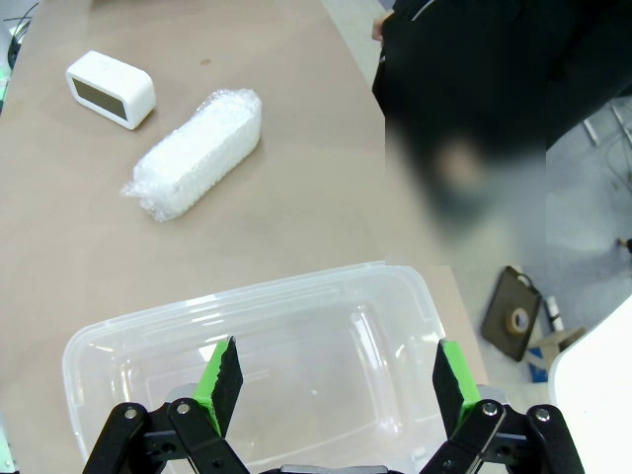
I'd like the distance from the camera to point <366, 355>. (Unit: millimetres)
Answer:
It's about 387 mm away.
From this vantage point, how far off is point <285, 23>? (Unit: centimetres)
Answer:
Around 54 cm.
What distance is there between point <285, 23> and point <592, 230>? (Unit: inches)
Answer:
Roughly 91 in.
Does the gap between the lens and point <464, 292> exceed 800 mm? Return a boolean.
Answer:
True
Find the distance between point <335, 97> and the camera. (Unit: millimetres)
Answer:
Maybe 503 mm.
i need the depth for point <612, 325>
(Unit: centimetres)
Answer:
Point <612, 325> sits about 50 cm away.
